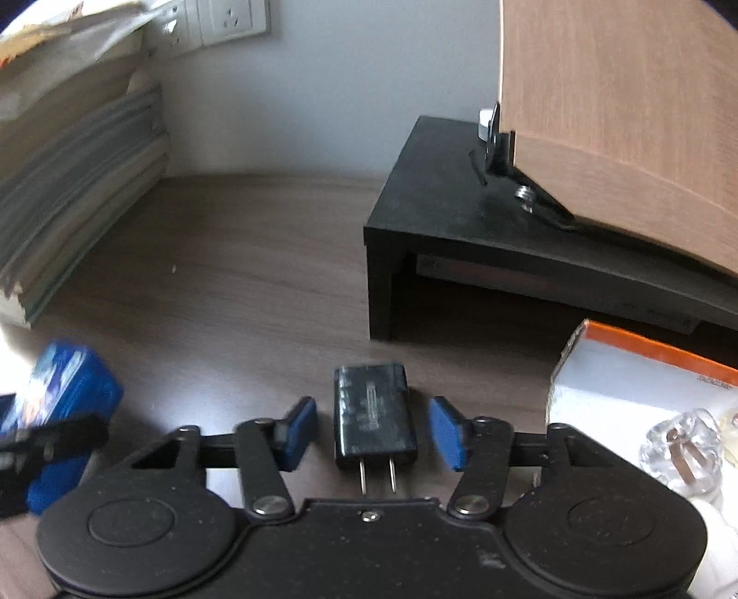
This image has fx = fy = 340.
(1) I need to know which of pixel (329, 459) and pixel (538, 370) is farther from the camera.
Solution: Pixel (538, 370)
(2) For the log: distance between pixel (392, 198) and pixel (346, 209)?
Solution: About 14 cm
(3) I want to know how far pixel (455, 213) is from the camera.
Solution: About 14 cm
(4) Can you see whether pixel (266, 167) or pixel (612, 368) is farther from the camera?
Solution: Pixel (266, 167)
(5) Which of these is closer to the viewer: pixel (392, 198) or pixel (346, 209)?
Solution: Pixel (392, 198)
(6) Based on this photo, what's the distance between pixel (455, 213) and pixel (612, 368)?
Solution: About 11 cm
